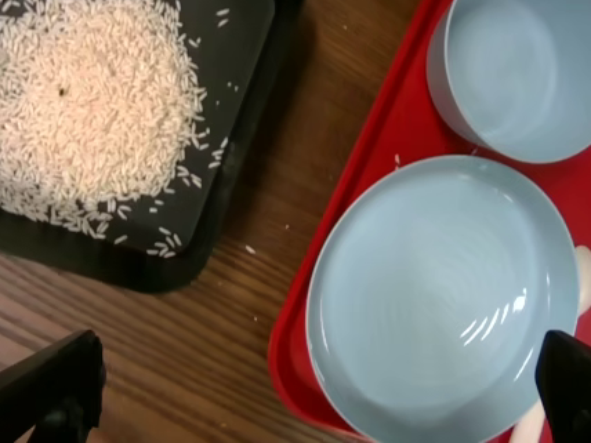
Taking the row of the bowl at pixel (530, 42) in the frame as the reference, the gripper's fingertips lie below it.
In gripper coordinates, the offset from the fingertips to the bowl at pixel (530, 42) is 13.6 cm to the right, 3.4 cm up and 23.6 cm forward.
